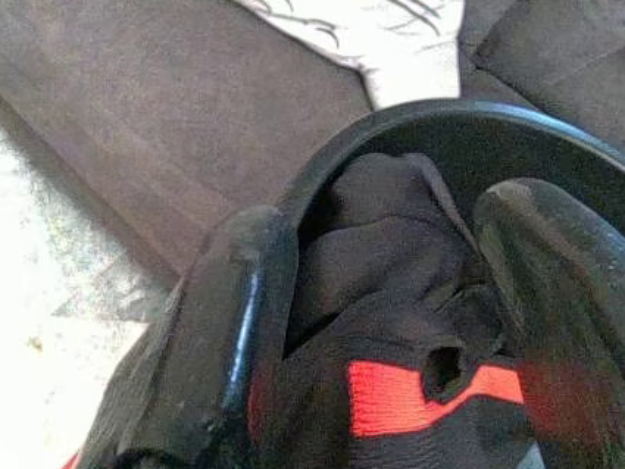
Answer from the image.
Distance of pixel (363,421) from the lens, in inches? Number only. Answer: 5.2
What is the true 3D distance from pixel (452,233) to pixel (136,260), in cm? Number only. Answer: 77.3
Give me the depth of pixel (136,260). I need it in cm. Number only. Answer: 93.3
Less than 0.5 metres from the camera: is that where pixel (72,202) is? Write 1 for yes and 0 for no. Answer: 0
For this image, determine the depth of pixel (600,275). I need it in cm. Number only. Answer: 7.1
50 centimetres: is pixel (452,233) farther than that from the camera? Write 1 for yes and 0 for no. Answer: 0
